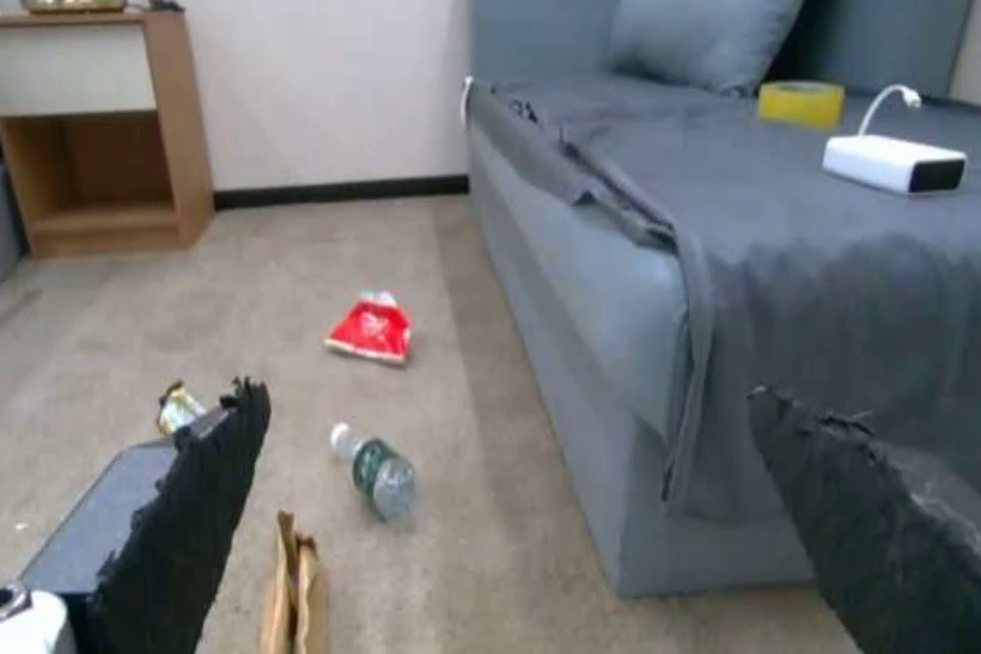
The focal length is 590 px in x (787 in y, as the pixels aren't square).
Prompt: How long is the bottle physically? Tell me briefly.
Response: Looks like 6.1 inches.

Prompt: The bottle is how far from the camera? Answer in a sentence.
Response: It's about 28.1 inches away.

